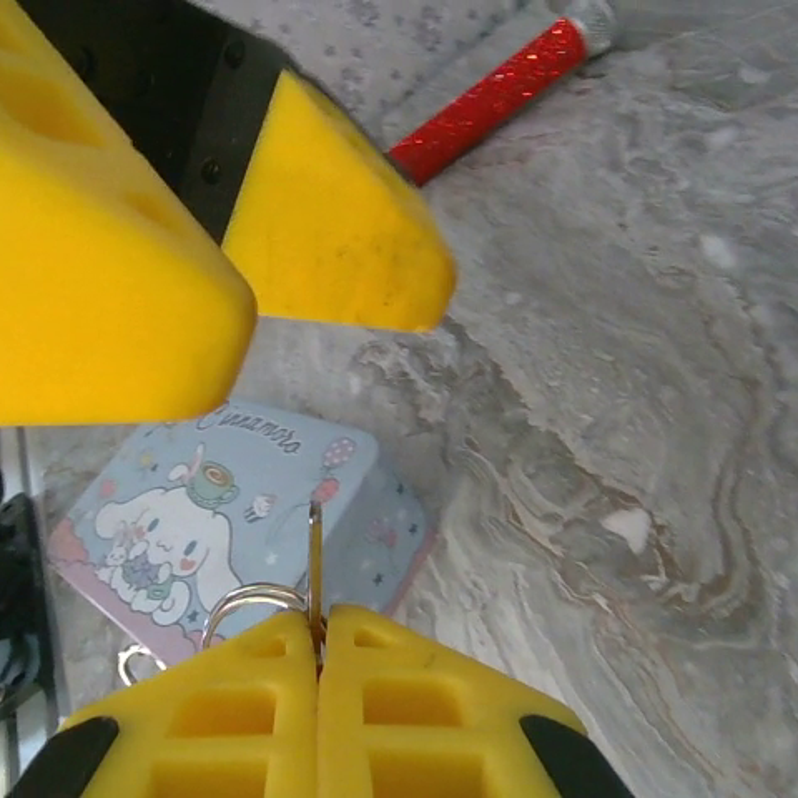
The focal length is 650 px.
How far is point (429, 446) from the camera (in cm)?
37.1
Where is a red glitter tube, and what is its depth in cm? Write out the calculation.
Position in the image: (584, 32)
Opposite edges: (493, 71), (522, 107)
Size in the image = √((522 - 493)² + (107 - 71)²) = 46 px
Actual size ≈ 3.9 cm
Depth = focal length × actual size / size in the image = 650 × 3.9 / 46 = 55.1 cm
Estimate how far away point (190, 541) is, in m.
0.31
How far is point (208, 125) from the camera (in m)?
0.15
